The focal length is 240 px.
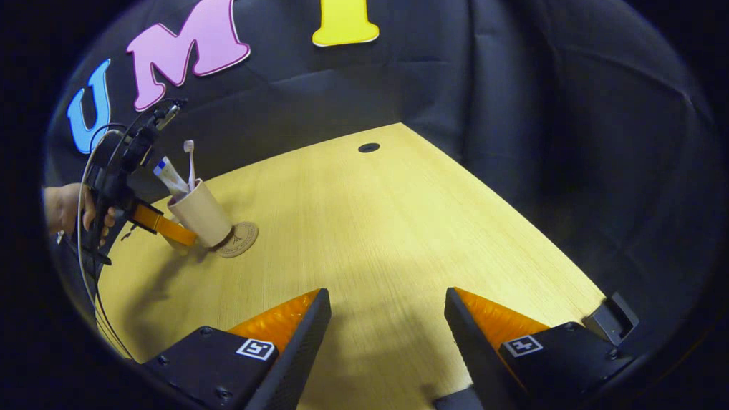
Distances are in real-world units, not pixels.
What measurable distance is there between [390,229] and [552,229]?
44.7 cm

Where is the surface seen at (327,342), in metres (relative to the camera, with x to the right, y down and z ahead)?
(-0.041, 0.162, 0.197)

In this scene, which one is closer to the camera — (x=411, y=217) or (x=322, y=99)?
(x=411, y=217)

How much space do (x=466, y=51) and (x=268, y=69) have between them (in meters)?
0.533

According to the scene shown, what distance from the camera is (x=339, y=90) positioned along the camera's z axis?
0.546m

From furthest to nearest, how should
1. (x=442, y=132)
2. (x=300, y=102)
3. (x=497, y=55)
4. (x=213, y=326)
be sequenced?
1. (x=442, y=132)
2. (x=300, y=102)
3. (x=497, y=55)
4. (x=213, y=326)

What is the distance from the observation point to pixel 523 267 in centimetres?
20.4

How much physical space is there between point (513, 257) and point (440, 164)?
0.863 ft

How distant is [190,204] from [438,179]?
42.2 centimetres

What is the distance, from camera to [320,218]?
14.77 inches

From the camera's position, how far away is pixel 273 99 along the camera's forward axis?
509 millimetres

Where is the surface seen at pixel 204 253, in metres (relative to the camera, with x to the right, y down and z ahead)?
(-0.310, 0.110, 0.356)

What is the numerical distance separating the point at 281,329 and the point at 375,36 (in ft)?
2.167

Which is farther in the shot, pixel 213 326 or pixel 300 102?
pixel 300 102

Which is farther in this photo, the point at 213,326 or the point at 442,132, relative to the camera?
the point at 442,132

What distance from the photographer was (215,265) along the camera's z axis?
1.070 ft

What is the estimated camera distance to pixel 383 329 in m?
0.200

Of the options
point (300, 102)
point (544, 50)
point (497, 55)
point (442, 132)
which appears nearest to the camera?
point (544, 50)

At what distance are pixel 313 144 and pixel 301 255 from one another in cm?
44.6

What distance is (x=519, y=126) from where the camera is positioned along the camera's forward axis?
1.409ft

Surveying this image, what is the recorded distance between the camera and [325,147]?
2.029 feet

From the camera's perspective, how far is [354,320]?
0.704 ft

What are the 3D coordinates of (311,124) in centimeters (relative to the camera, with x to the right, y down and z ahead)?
(-15.2, -25.6, 60.0)
